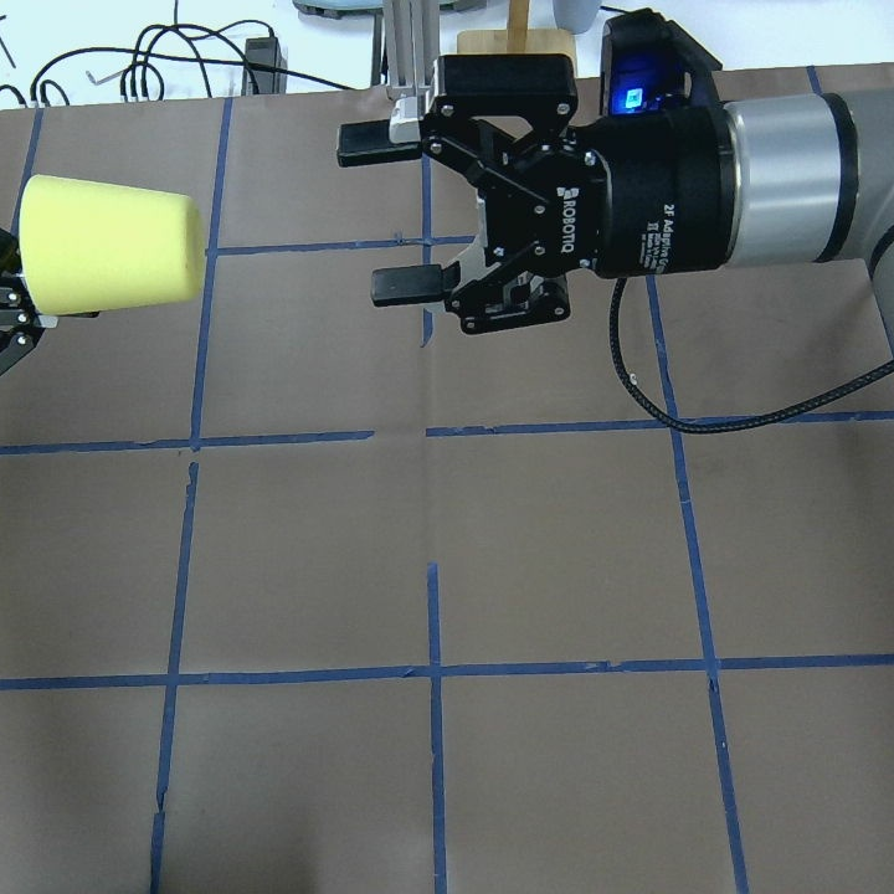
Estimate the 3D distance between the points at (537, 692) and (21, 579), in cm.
50.1
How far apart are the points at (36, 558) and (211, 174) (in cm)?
49.2
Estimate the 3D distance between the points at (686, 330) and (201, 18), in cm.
85.9
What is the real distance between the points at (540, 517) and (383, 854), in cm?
33.1
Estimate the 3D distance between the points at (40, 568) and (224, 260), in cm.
38.5
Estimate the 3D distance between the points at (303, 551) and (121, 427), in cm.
24.4
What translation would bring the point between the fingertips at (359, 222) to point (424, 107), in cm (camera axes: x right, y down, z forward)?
3.1, -3.3, -6.1
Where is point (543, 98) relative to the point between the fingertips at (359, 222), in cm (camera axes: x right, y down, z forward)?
7.9, -3.2, -7.3
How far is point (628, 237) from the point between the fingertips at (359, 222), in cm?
13.0
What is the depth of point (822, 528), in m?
0.82
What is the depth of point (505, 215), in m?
0.41
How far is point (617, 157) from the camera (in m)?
0.38
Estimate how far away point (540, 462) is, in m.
0.86
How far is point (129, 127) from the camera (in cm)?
108.3
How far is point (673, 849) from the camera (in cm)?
71.5
